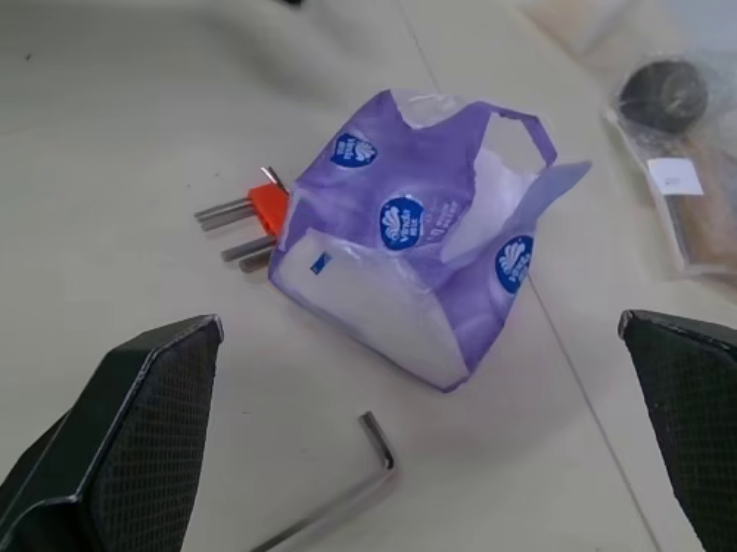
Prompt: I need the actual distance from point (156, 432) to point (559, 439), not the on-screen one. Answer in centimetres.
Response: 22.7 centimetres

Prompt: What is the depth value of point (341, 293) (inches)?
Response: 9.0 inches

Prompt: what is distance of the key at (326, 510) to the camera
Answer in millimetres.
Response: 199 millimetres

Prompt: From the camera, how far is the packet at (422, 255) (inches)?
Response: 8.7 inches

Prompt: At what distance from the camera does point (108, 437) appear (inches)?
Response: 2.4 inches

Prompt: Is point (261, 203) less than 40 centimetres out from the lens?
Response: Yes

